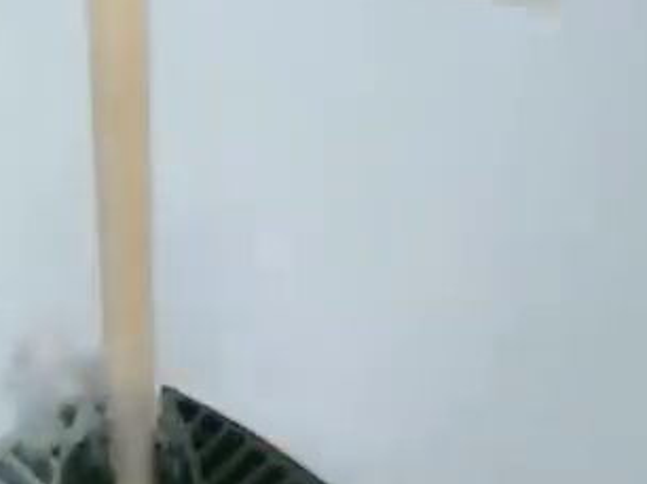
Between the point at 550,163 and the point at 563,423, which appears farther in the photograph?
the point at 563,423

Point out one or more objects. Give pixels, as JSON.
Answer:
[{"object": "upright chopstick", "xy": [119, 77]}]

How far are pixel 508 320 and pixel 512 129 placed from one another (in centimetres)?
9.1

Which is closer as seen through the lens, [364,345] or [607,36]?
[607,36]

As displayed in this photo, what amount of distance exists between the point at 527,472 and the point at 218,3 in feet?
0.93

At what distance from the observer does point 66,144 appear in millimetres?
343

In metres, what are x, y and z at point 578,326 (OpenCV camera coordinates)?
(0.112, 0.038, 0.447)

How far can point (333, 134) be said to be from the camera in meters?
0.36

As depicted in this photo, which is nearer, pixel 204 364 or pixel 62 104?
pixel 62 104

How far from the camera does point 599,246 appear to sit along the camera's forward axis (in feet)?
1.40

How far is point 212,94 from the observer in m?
0.35

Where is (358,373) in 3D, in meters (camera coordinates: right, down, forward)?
(0.015, 0.058, 0.425)

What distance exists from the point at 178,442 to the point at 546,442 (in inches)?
15.56

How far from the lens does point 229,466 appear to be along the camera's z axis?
0.10 meters

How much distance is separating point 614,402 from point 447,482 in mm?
87

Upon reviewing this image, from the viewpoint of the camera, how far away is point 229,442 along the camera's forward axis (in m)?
0.11

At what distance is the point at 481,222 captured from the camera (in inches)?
15.88

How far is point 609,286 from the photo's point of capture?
1.444 feet
